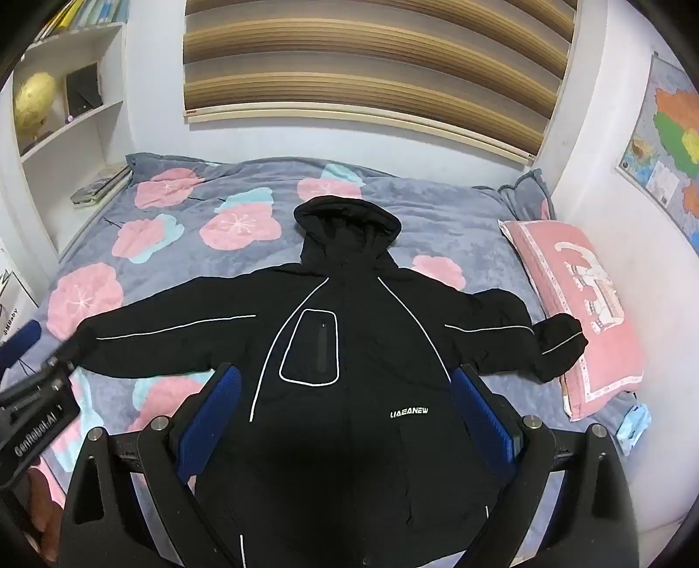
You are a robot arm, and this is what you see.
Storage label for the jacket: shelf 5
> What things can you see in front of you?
I can see a hooded jacket, a floral blanket, a pillow, a window blind, a shelf and a map on the wall.
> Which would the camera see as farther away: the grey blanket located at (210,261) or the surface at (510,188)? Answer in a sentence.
The surface at (510,188) is more distant.
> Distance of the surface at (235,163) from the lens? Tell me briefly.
Maybe 857 mm.
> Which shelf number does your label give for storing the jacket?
Shelf 5.
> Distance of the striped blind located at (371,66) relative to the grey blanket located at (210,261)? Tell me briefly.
approx 707 mm
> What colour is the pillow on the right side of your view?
Pink with white.
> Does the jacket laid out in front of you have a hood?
Yes, the jacket has a hood.
